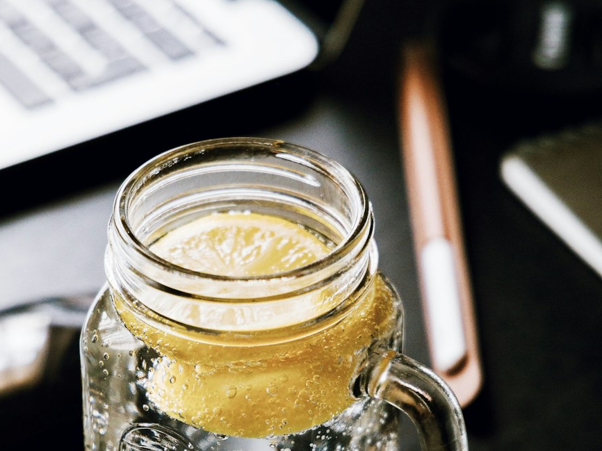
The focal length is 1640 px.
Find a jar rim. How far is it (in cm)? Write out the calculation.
Position in the image: (238, 188)
Endpoints: (110, 235), (374, 226)
Apparent size = √((374 − 110)² + (235 − 226)²) = 264 px
Physical size ≈ 6.7 cm
Depth = focal length × physical size / apparent size = 1640 × 6.7 / 264 = 41.6 cm
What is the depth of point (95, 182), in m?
0.61
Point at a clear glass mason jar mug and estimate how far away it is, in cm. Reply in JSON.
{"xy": [256, 399], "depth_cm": 40.3}
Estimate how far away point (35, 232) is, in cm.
58.5
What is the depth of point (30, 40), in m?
0.65
